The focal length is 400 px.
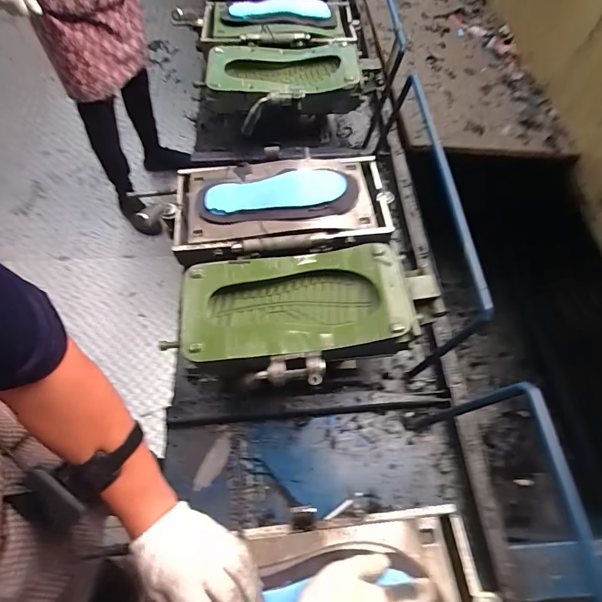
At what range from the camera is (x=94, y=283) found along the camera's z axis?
1.700 metres

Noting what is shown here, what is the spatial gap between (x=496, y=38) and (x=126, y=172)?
1488 millimetres

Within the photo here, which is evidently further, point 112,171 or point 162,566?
point 112,171

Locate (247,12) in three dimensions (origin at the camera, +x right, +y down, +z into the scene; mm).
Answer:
(-135, -729, 1002)

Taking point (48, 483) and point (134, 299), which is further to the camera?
point (134, 299)

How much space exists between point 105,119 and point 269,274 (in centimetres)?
129.0

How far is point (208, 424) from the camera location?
681 mm

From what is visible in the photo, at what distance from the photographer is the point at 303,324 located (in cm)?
61.0

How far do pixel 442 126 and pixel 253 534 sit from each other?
41.88 inches

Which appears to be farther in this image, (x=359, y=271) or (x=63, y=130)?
(x=63, y=130)

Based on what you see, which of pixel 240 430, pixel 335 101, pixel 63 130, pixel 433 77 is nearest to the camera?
pixel 240 430

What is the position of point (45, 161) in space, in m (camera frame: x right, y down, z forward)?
(-1.376, -0.753, 2.138)

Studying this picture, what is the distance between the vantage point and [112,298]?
64.93 inches

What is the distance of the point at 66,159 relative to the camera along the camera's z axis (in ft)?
7.016

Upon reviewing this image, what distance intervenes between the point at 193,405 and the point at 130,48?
4.695ft

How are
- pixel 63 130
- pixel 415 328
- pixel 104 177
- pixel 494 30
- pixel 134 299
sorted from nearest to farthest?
pixel 415 328, pixel 494 30, pixel 134 299, pixel 104 177, pixel 63 130

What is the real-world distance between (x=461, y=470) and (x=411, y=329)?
0.905 feet

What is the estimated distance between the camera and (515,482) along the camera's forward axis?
1300 millimetres

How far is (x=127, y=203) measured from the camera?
1.868 m

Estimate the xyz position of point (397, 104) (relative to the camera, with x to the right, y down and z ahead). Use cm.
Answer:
(20.7, -41.9, 84.4)

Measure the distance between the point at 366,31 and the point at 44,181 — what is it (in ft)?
5.720

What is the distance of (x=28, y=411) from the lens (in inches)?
14.61

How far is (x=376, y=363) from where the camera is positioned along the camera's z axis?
2.431ft
